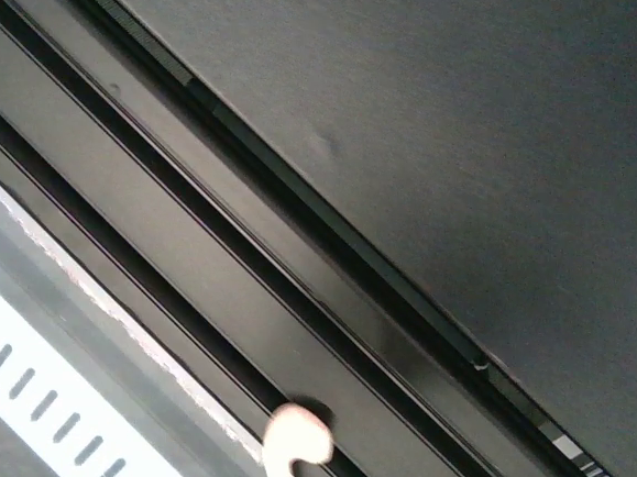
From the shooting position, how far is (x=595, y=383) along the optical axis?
0.128 m

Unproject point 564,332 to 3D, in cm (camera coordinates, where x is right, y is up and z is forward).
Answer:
(6.3, -2.4, 12.6)

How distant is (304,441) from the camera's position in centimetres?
14.0

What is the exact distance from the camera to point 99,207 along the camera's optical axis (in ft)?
0.458

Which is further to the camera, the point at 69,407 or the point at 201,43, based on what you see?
the point at 69,407

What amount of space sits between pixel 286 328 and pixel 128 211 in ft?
0.192

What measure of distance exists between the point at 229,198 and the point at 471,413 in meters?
0.090

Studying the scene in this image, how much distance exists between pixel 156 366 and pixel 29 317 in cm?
4.8

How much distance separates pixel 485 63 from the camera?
0.386ft

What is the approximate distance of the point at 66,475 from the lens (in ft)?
0.523

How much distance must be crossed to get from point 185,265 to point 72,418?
0.072 meters

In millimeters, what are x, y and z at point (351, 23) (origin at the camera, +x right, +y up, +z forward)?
(8, 53, 120)

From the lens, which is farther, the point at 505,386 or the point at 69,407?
the point at 69,407

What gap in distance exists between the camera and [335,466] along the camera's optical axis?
143 mm

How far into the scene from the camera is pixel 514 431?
0.133 m

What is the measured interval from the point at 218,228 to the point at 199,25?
55 millimetres

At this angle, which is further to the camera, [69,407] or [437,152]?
[69,407]

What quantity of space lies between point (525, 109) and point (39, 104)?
0.440ft

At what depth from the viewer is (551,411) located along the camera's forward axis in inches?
5.16

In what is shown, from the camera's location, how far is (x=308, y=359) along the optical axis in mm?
138

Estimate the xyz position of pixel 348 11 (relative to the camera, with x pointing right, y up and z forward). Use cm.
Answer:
(0.7, 5.6, 12.0)
